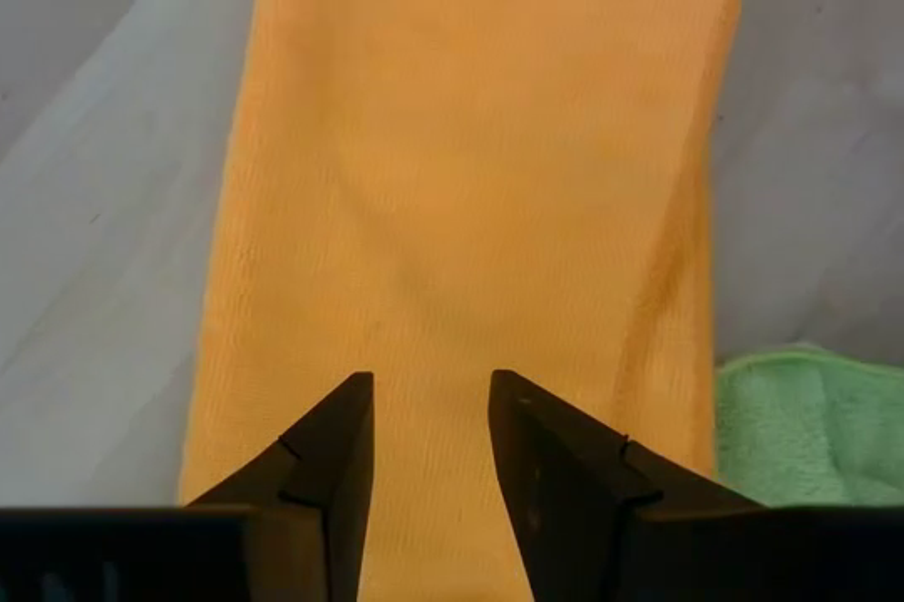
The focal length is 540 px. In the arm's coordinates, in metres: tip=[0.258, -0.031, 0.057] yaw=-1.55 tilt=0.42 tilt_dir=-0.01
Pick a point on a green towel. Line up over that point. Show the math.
Green towel: at (811, 407)
Going straight down, the gripper lands at: (405, 380)
Offset right in the picture ≈ 0.129 m
Offset up in the picture ≈ -0.010 m
Picture right, in the arm's axes = (cos(yaw), sin(yaw)) = (cos(-1.55), sin(-1.55)) = (0.021, -1.000)
Picture up, in the arm's axes = (-sin(yaw), cos(yaw)) = (1.000, 0.021)
Move = offset right × picture right + offset up × picture up = 0.129 × (0.021, -1.000) + (-0.010) × (1.000, 0.021) = (-0.007, -0.129) m
New position = tip + move = (0.258, -0.031) + (-0.007, -0.129) = (0.251, -0.160) m
Distance to move = √((-0.007)² + (-0.129)²) = 0.129 m
Lined up already (within 0.02 m)? 0.129 ≥ 0.02, so no
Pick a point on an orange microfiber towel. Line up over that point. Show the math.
Orange microfiber towel: at (461, 236)
Going straight down, the gripper lands at: (405, 380)
Offset right in the picture ≈ 0.019 m
Offset up in the picture ≈ 0.047 m
Picture right, in the arm's axes = (cos(yaw), sin(yaw)) = (cos(-1.55), sin(-1.55)) = (0.021, -1.000)
Picture up, in the arm's axes = (-sin(yaw), cos(yaw)) = (1.000, 0.021)
Move = offset right × picture right + offset up × picture up = 0.019 × (0.021, -1.000) + 0.047 × (1.000, 0.021) = (0.047, -0.018) m
New position = tip + move = (0.258, -0.031) + (0.047, -0.018) = (0.305, -0.049) m
Distance to move = √(0.047² + (-0.018)²) = 0.050 m
Lined up already (within 0.02 m)? 0.050 ≥ 0.02, so no
